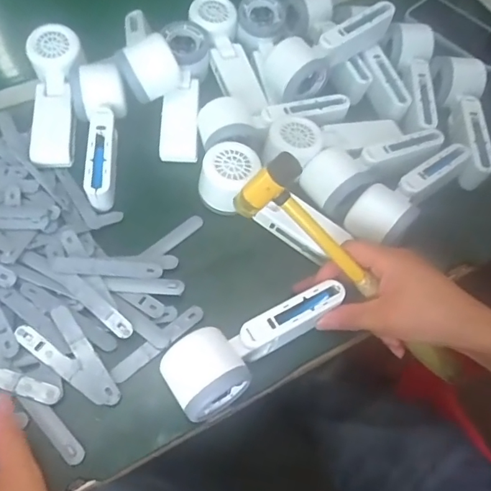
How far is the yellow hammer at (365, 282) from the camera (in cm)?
41.8
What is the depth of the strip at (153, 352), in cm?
42.7
